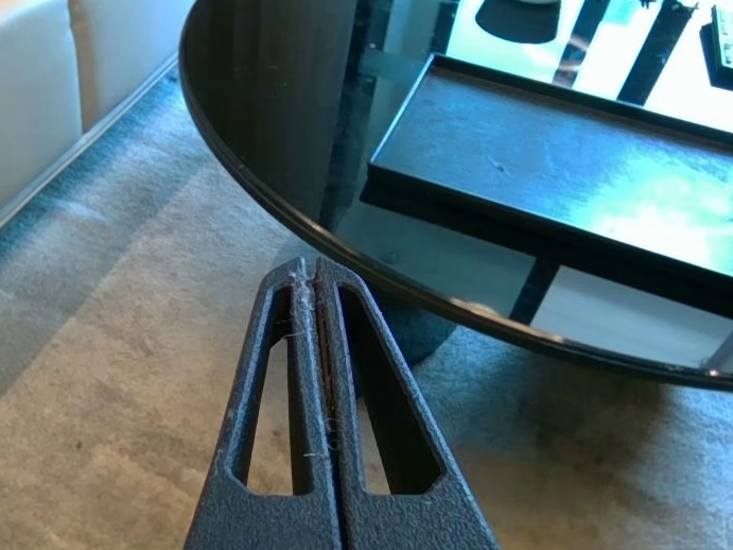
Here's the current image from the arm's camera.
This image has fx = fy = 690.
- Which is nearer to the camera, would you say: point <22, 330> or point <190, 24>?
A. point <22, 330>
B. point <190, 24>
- B
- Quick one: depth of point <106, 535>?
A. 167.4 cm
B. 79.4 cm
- B
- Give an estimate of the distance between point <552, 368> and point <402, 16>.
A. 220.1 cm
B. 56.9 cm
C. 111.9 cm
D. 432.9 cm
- B
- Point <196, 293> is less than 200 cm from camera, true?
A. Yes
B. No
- A
